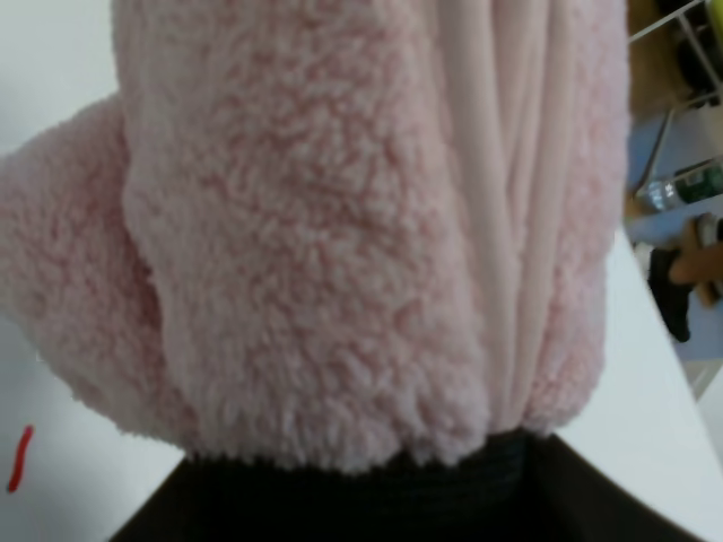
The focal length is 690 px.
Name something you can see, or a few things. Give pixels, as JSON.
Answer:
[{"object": "towel", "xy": [340, 225]}]

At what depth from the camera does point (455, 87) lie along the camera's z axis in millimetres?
70

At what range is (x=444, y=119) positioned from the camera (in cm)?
7.0

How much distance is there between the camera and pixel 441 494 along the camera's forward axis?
0.079m

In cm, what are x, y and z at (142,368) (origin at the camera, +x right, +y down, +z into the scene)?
(-2.6, 1.2, 8.4)

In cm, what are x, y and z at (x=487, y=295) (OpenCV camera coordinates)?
(1.4, 0.3, 7.5)

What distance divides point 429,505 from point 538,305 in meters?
0.026

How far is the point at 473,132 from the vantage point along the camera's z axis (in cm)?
7.1

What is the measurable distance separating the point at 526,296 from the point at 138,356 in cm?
4.7

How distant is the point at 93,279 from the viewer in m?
0.085

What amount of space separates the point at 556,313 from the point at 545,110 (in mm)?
23

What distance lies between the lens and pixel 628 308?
1.645 feet

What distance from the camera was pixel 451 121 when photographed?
2.77 inches

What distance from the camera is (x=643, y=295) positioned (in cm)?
52.2

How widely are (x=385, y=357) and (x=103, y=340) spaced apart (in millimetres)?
36
